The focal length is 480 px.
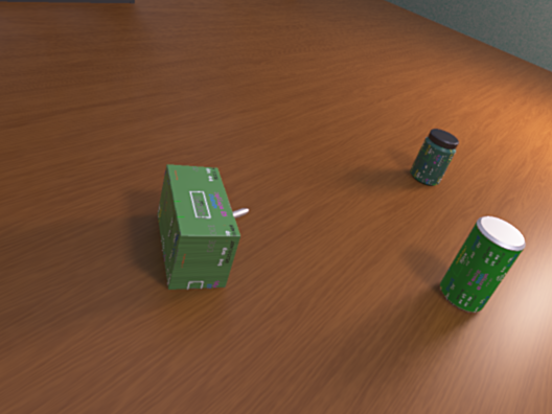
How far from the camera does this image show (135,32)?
1.180 metres

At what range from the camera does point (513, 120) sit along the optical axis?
148.6 centimetres

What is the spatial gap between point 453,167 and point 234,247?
68.3 cm

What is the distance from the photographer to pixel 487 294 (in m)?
0.631

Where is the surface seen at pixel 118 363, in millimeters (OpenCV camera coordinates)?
(-144, 143, 464)

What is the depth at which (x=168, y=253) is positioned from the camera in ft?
1.832

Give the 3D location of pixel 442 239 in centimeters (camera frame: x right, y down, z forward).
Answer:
(27.8, 5.5, 78.6)

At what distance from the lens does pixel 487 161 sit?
1130 millimetres

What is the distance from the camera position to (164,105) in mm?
909

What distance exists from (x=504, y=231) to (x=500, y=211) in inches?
13.92

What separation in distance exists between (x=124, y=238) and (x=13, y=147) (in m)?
0.233

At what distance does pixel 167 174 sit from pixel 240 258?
0.461ft

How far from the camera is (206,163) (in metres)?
0.782

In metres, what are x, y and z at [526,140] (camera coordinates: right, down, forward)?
(0.737, -0.194, 1.352)

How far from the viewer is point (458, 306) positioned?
0.649 meters

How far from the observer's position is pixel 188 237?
51.0 cm
